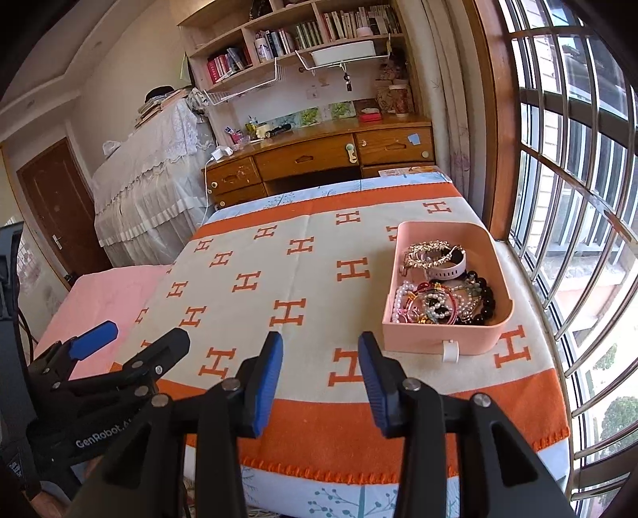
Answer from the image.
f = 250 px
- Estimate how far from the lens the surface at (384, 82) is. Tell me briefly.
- 101.4 centimeters.
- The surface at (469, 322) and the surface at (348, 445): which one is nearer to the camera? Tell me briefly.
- It looks like the surface at (348, 445) is nearer.
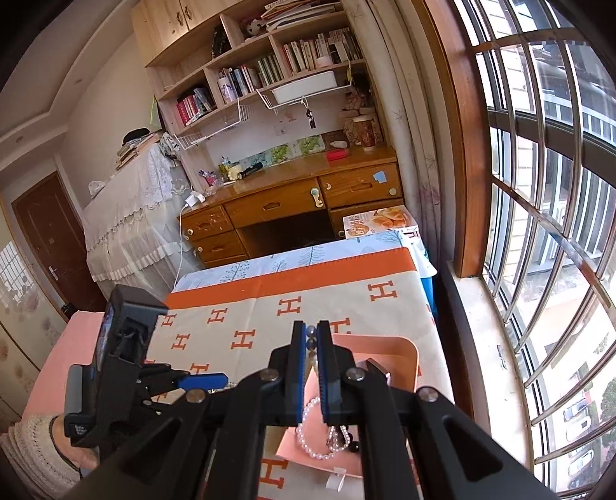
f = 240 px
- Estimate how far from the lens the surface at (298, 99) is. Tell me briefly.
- 97.4 centimeters.
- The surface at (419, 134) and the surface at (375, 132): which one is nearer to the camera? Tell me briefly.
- It looks like the surface at (419, 134) is nearer.
